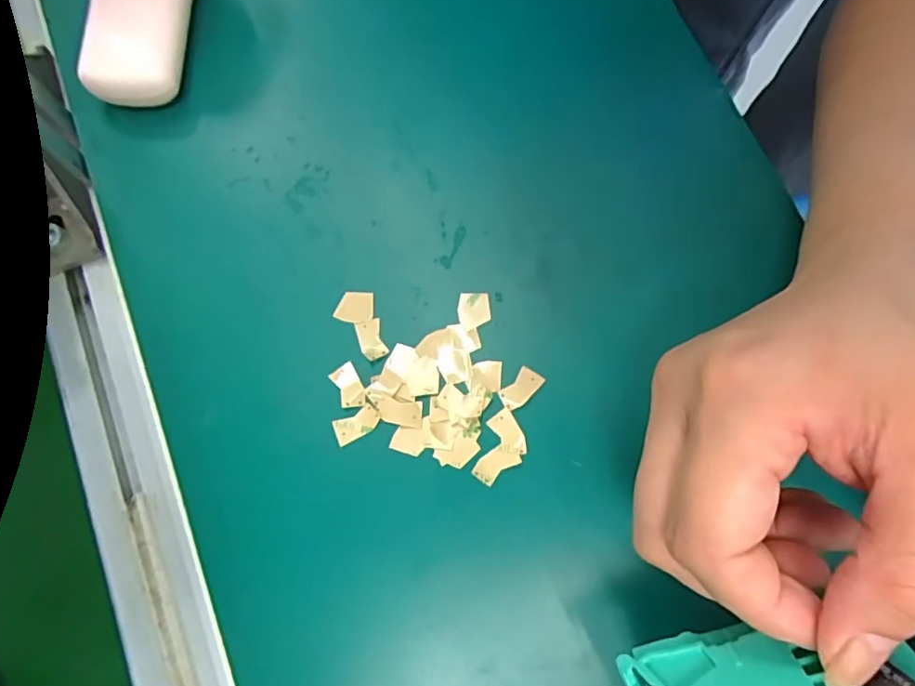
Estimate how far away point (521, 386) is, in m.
0.244
